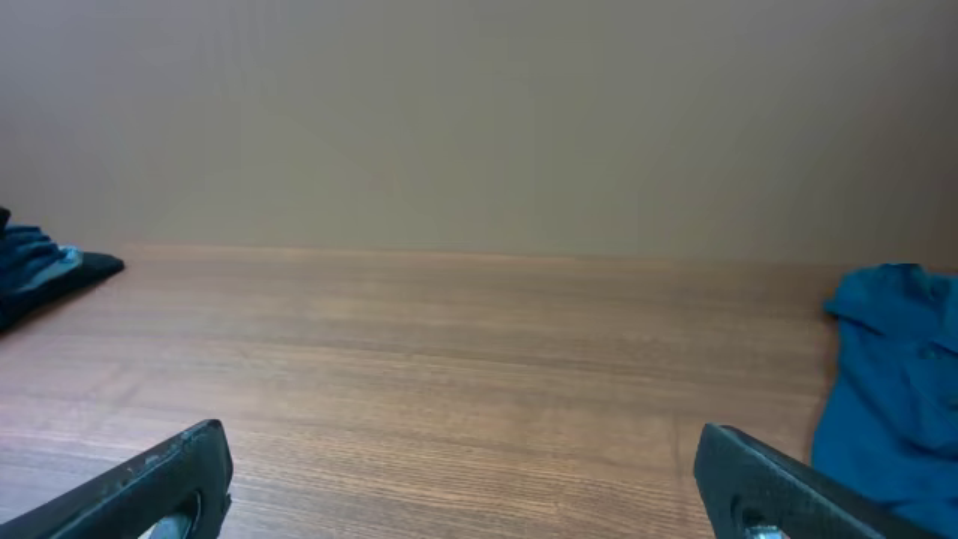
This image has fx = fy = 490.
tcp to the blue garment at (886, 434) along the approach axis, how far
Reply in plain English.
In the gripper's forward direction, the gap from the tips to the blue garment at (886, 434) measures 169 millimeters.

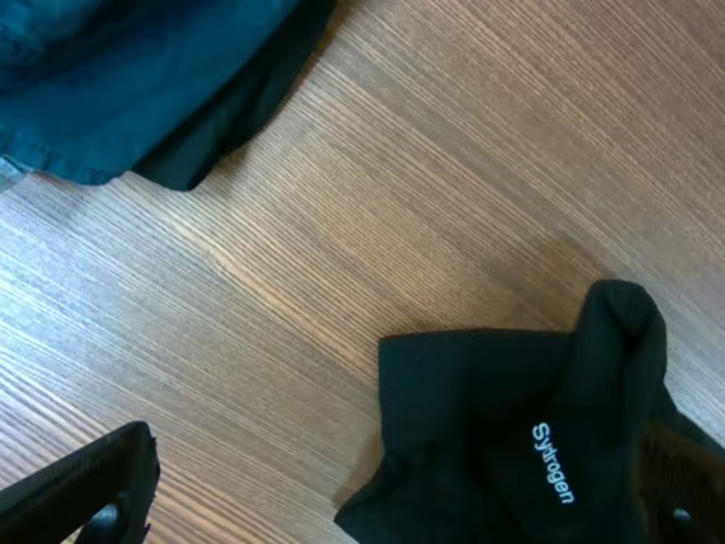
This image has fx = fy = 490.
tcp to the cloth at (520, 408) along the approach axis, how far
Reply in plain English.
In the gripper's forward direction, the gap from the tips to the cloth at (520, 408) measures 167 millimeters.

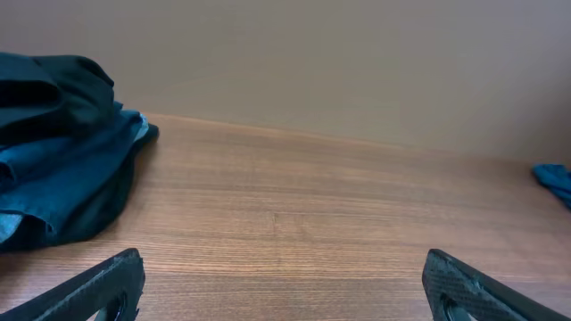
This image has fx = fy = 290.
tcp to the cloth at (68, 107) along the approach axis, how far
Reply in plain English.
In the gripper's forward direction, the gap from the tips to the cloth at (68, 107) measures 208 millimeters.

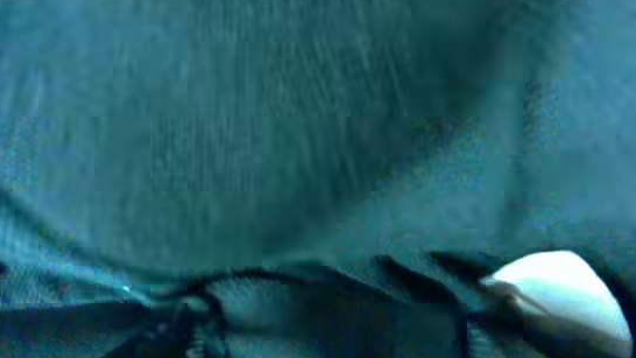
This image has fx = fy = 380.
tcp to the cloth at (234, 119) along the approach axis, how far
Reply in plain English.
In the gripper's forward direction, the gap from the tips to the cloth at (234, 119) measures 9 millimeters.

